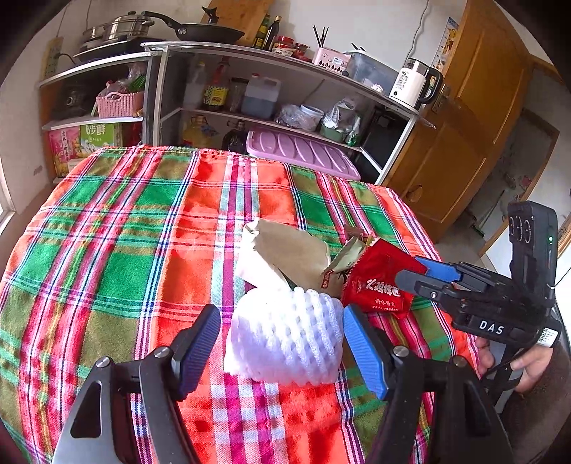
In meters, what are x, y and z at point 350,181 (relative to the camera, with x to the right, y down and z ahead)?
(0.117, -0.118, 0.355)

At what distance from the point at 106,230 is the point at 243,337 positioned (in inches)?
6.67

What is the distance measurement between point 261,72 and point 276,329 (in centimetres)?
117.4

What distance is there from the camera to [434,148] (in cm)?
87.5

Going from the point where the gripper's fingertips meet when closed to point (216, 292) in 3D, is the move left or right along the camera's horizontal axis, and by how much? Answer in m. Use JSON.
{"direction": "left", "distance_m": 0.050}

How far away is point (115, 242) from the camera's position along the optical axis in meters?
0.15

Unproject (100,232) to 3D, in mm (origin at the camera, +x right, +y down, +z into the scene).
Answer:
(-172, -16, 153)

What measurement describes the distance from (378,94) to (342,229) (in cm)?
71.4

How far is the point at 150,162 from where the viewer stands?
0.24 metres

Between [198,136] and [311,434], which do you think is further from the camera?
[198,136]

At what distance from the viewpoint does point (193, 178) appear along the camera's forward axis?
24.2 centimetres

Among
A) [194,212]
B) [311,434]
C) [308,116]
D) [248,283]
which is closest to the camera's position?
[311,434]

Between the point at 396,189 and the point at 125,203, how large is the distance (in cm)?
123.8

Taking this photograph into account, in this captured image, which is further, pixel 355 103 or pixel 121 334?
pixel 355 103

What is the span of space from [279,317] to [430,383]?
0.08 metres

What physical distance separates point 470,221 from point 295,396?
3.46 meters

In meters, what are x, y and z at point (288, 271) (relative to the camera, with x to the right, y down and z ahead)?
(0.004, 0.016, 0.158)

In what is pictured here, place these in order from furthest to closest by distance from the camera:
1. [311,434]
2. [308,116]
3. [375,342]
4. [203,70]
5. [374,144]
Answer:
[374,144], [308,116], [203,70], [311,434], [375,342]

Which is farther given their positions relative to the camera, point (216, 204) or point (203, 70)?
point (203, 70)

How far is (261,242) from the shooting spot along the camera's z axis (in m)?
0.15

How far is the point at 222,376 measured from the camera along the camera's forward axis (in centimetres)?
11.6

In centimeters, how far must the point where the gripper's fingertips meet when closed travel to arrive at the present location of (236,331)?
3.5

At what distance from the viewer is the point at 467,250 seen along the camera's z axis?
5.638ft

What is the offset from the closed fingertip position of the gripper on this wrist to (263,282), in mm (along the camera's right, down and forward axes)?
(-13, -13, 16)

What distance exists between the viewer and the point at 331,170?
0.89 metres

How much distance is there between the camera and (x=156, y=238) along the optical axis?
17.1 cm

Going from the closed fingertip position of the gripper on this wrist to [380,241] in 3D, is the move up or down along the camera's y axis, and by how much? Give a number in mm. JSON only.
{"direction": "up", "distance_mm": 41}
